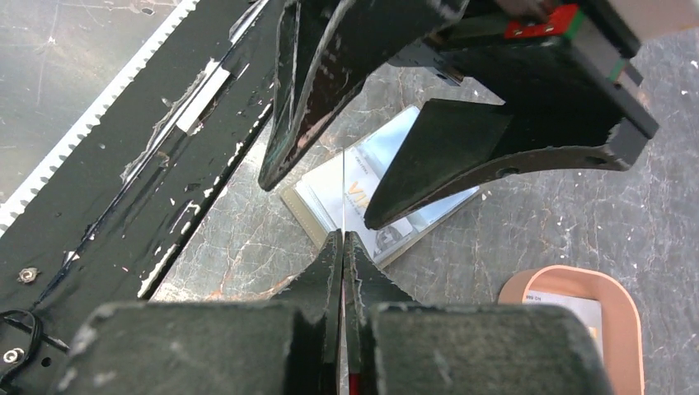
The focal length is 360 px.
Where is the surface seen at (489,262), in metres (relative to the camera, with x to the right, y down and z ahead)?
(0.127, 0.057, 0.320)

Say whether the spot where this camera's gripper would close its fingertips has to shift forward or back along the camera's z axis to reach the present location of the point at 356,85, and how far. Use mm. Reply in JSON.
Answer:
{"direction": "back", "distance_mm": 36}

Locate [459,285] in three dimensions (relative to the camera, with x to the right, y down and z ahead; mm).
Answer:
(98, 76, 311)

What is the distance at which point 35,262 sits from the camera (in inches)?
10.37

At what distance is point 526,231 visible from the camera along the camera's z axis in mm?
333

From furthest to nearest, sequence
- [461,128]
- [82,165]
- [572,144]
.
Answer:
[82,165], [461,128], [572,144]

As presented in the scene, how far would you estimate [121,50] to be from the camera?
12.46 inches

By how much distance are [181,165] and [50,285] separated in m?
0.129

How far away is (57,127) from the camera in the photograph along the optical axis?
29.2 cm

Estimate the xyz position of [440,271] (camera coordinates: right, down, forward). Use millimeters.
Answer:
(81, 63, 311)

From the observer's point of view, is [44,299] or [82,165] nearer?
[44,299]

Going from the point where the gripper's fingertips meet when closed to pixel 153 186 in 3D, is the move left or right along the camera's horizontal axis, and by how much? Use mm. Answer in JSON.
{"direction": "left", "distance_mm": 159}

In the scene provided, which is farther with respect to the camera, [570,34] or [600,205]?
[600,205]

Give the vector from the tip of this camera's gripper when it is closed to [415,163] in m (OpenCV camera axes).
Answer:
(0.036, -0.034, 0.029)

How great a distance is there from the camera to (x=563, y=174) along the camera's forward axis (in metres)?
0.354

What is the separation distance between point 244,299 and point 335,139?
159 mm

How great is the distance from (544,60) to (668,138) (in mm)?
410

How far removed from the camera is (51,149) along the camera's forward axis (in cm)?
28.7

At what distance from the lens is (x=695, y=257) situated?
1.154 feet

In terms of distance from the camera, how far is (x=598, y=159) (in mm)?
118

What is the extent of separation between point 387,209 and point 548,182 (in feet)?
0.802

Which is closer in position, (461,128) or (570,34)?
(570,34)

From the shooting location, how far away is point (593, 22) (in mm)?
93

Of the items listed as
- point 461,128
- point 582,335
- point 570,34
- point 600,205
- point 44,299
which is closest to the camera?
point 582,335

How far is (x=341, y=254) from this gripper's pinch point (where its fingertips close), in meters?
0.037

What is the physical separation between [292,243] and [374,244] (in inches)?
2.71

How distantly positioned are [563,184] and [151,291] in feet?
1.260
